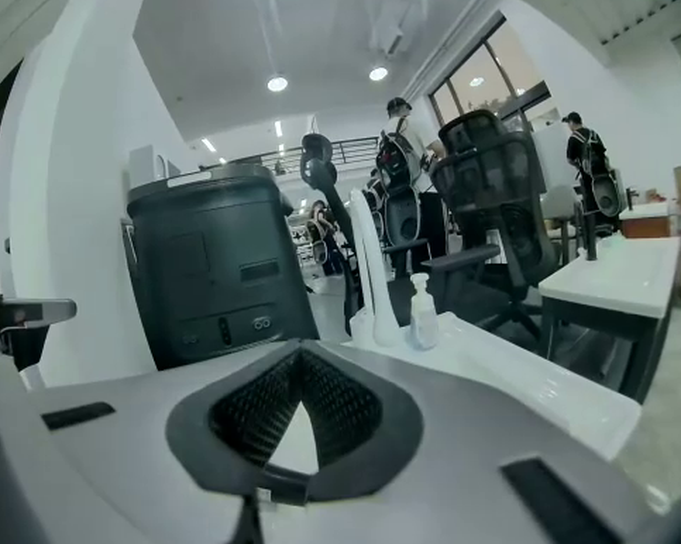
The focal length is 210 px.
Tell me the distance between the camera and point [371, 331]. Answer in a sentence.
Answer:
It's about 437 mm away.
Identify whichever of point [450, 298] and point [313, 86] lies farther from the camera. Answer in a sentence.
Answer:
That's point [313, 86].
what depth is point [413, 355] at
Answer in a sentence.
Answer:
The depth is 469 mm.
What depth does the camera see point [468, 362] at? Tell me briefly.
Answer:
About 401 mm.
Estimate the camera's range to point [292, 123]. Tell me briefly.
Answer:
Around 5212 mm.
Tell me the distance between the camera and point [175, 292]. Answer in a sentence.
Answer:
I'd say 529 mm.
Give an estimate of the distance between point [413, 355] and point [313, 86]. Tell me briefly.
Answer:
Roughly 6619 mm in a straight line.
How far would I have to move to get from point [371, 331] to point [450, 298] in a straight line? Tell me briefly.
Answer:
approx 332 mm
